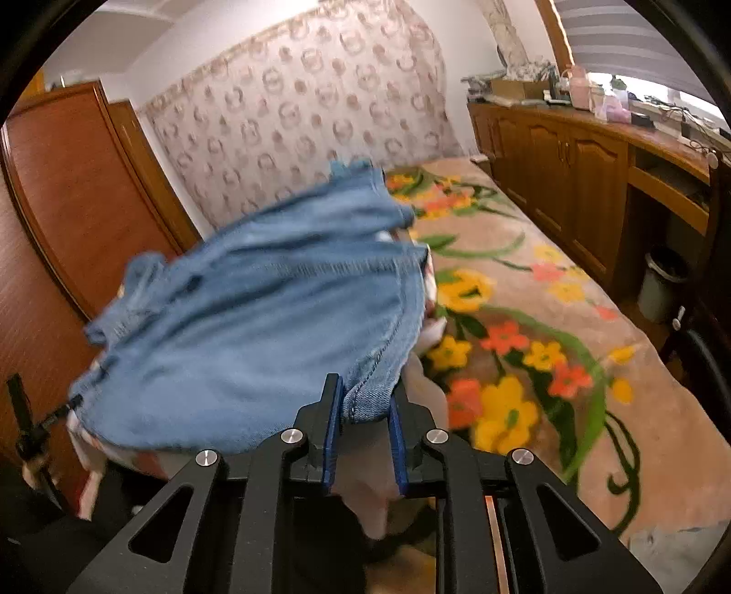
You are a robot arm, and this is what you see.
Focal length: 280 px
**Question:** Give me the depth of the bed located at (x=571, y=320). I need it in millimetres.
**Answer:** Estimated at 410 millimetres.

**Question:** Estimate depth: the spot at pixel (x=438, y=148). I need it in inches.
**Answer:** The camera is 67.2 inches from the spot at pixel (x=438, y=148).

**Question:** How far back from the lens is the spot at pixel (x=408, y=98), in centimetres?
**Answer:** I'd estimate 148.6 centimetres.

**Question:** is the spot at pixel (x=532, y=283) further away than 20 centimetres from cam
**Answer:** Yes

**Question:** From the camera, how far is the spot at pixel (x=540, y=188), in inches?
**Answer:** Depth: 46.0 inches.

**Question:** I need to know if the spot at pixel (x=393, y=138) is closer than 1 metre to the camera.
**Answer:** No

